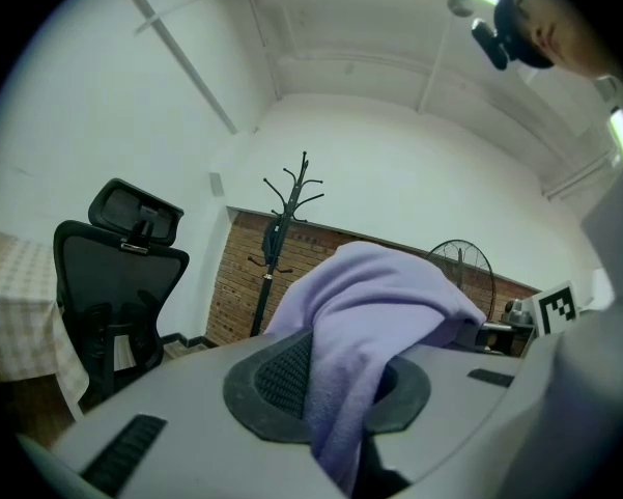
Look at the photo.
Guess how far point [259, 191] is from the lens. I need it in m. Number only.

1.29

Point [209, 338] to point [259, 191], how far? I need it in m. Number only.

1.50

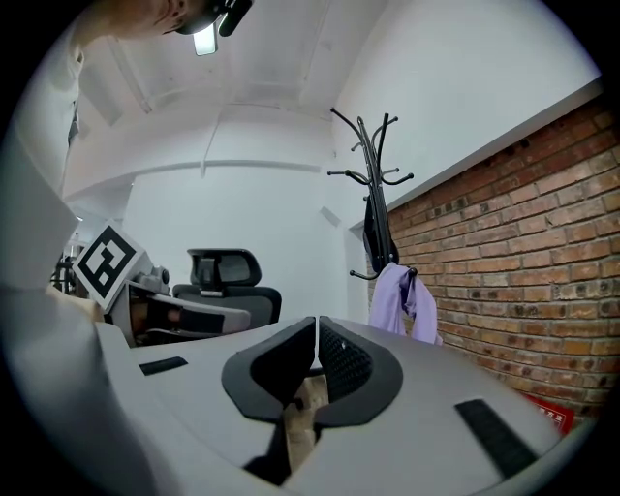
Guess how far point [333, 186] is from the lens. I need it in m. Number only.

1.37

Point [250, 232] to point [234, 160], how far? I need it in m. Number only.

0.78

